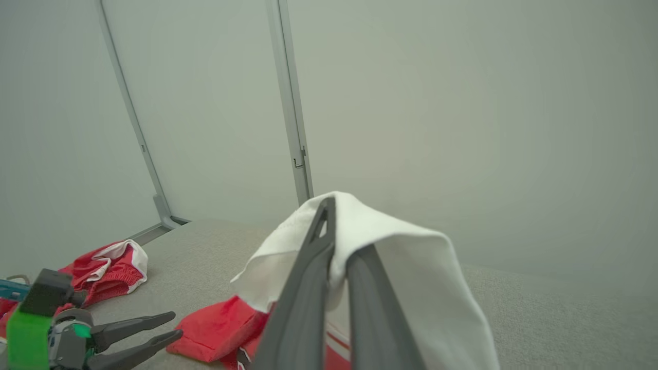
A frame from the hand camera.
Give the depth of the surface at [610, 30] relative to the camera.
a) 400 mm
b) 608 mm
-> a)
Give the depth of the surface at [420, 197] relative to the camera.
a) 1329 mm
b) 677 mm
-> b)
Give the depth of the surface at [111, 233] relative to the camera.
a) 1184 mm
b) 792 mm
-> a)
